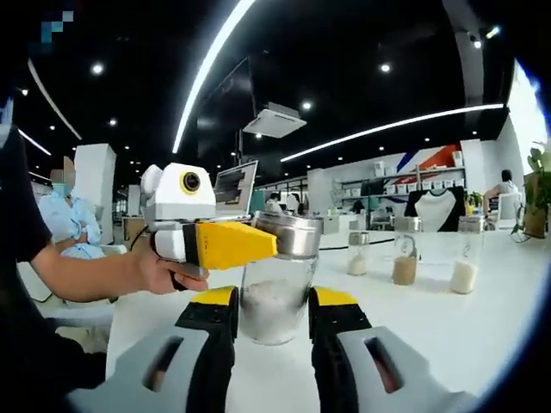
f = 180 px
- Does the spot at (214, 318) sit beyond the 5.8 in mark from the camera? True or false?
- False.
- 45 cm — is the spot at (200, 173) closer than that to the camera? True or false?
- True.
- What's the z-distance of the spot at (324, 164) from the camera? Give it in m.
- 5.770 m.
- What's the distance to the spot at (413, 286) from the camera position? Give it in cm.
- 22.1 cm.
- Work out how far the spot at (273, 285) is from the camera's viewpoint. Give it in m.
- 0.093 m.
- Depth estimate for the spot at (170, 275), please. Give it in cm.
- 17.4 cm.
